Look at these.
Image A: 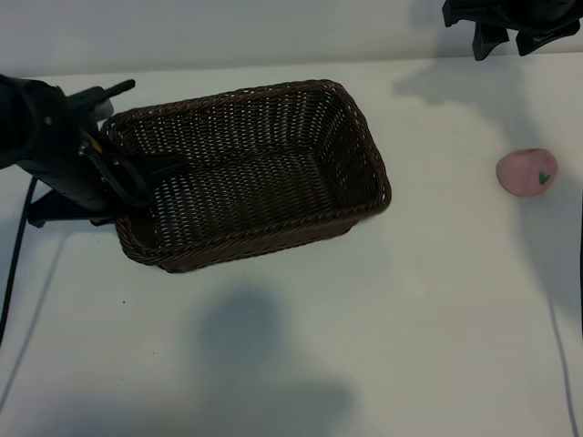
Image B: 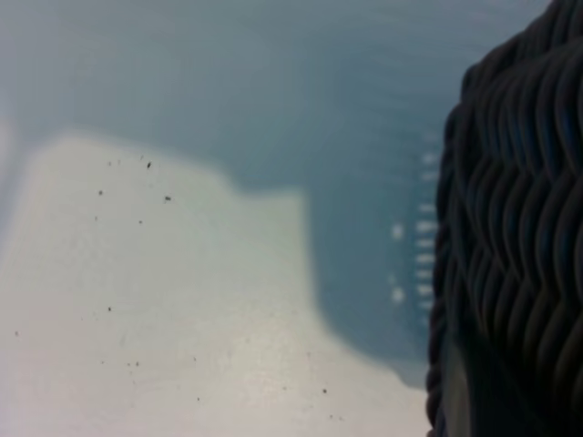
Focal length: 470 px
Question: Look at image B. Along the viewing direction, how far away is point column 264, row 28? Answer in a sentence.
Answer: Measured from the camera, point column 264, row 28 is 6.5 inches away.

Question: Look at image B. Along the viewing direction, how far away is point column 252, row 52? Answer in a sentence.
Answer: Point column 252, row 52 is at a depth of 6.5 inches.

